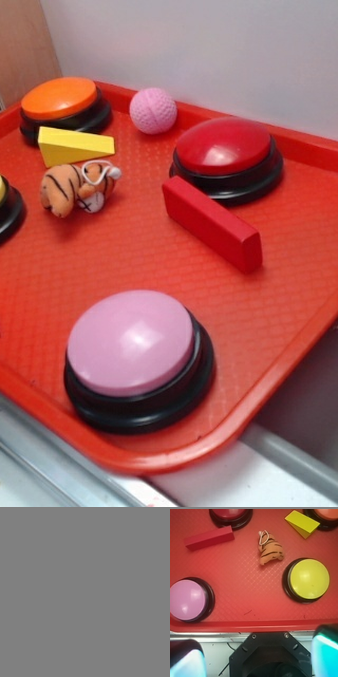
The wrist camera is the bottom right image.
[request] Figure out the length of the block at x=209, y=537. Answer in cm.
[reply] 9.2 centimeters.
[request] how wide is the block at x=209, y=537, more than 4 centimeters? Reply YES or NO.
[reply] NO.
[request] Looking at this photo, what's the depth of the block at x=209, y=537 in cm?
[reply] 26.7 centimeters.
